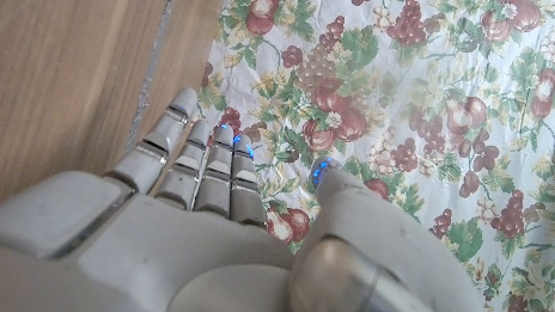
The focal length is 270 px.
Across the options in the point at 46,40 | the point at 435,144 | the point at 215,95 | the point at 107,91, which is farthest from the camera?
the point at 435,144

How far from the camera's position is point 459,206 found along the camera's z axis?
59.0 cm

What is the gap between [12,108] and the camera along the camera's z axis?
105 millimetres

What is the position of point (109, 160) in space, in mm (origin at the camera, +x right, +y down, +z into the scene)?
(-139, 4, 207)

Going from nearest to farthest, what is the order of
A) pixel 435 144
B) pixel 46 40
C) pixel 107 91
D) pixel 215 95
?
pixel 46 40 → pixel 107 91 → pixel 215 95 → pixel 435 144

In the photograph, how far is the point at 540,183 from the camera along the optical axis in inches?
24.47

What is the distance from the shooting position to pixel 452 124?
23.07 inches

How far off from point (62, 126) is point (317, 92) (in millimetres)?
462

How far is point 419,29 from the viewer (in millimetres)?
574

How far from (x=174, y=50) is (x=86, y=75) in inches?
6.39

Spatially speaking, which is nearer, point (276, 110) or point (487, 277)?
point (276, 110)

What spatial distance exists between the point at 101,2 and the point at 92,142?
0.085m

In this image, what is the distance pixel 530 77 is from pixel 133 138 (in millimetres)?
764

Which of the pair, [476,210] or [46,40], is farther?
[476,210]

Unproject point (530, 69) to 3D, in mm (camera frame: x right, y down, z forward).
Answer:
(518, -166, 610)

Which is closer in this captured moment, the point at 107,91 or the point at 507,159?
the point at 107,91

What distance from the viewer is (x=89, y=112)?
16.3 cm

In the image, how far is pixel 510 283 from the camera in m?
0.614

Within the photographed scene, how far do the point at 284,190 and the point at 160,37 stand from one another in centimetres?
35.4

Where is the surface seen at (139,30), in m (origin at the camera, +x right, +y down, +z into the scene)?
(-0.112, -0.094, 0.203)

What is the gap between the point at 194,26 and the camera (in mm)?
357

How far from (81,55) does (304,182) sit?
442mm

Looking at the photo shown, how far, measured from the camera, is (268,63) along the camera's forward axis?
0.530 m
